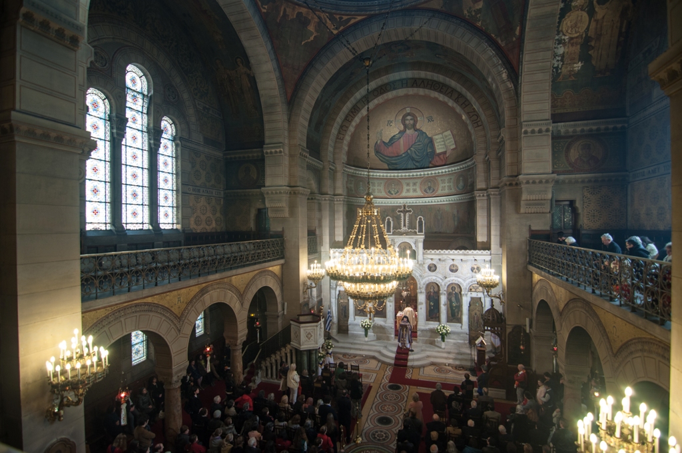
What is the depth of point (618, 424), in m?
3.369
